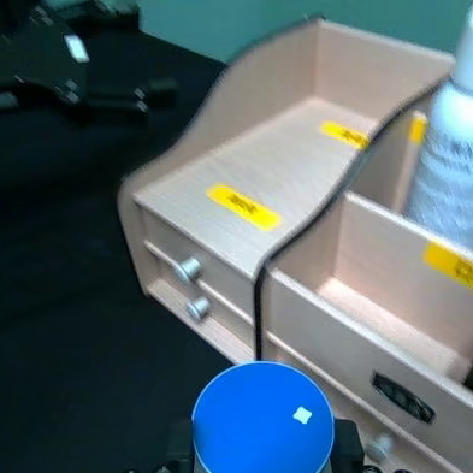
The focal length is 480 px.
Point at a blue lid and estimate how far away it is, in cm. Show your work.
Location: (264, 432)
Endpoints: (194, 429), (332, 429)
Size in pixels = 332 − 194 = 138 px
True size ≈ 4.5 cm
Depth = focal length × true size / size in pixels = 480 × 4.5 / 138 = 15.7 cm
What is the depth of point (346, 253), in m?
0.263
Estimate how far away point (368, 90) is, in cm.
32.6
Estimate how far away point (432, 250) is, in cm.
21.9
